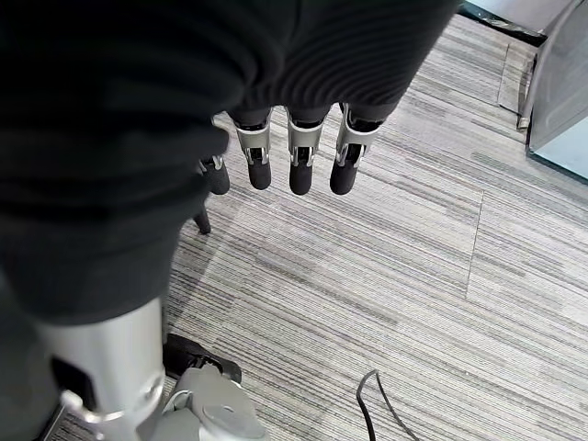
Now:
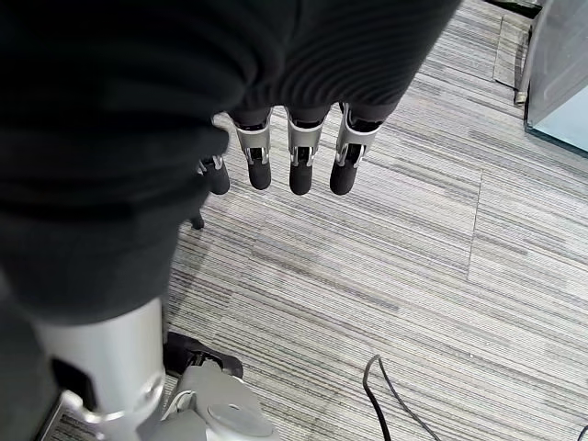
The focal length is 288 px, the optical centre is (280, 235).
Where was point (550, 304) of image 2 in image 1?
[546, 326]
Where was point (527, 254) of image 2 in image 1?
[525, 276]
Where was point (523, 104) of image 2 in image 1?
[525, 129]
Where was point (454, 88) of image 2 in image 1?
[458, 111]
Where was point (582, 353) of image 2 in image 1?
[575, 376]
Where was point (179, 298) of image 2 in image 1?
[183, 300]
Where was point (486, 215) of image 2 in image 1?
[486, 235]
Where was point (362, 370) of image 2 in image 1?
[358, 382]
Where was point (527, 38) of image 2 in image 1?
[532, 65]
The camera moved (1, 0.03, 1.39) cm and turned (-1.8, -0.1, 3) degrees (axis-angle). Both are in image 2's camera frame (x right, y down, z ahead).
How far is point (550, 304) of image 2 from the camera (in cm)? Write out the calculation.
Match in image 1: (546, 326)
Lens distortion: small
Without the rotation = (546, 326) rotated by (1.8, 0.1, -3) degrees = (549, 302)
Disparity in y = 302 − 304 = -2 px, too small to triangulate
Estimated depth ≈ 60.6 cm
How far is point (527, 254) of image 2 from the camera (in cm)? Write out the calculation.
Match in image 1: (525, 276)
Lens distortion: small
Without the rotation = (525, 276) rotated by (1.8, 0.1, -3) degrees = (527, 254)
Disparity in x = 527 − 527 = 0 px, too small to triangulate
Estimated depth ≈ 64.3 cm
